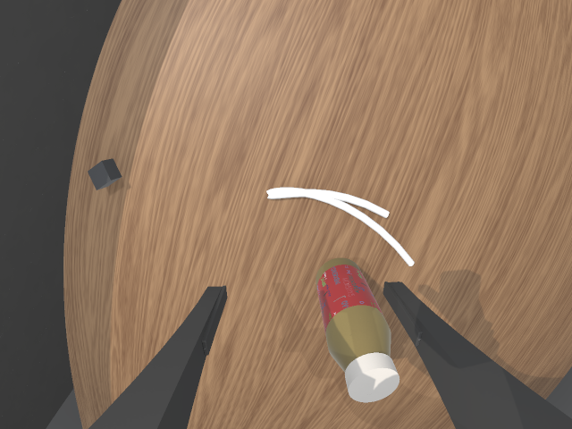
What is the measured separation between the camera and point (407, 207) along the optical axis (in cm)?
25.2

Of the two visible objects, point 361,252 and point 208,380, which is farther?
point 208,380

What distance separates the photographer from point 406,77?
0.222 meters

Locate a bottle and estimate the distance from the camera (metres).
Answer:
[356, 331], 0.167 metres

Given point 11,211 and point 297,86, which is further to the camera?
point 11,211

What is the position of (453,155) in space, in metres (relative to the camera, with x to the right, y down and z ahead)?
(0.154, -0.054, 0.239)

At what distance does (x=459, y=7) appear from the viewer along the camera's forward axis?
20.0 cm

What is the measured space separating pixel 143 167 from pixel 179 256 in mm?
88

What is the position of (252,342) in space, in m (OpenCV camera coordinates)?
(-0.035, 0.135, 0.291)

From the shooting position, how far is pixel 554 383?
13.66 inches

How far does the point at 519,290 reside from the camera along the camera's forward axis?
28.0cm

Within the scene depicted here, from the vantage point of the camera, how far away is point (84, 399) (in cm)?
33.7

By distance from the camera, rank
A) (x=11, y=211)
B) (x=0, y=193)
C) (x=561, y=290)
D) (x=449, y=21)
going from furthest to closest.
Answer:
(x=11, y=211) > (x=0, y=193) > (x=561, y=290) > (x=449, y=21)

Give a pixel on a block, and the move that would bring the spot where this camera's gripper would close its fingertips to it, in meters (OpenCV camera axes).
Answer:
(105, 173), offset (-0.167, -0.070, 0.094)

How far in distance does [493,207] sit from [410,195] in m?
0.102

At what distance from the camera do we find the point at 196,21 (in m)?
0.209

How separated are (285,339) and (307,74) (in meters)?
0.253

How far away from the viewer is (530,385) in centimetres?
33.8

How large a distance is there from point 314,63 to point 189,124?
115mm
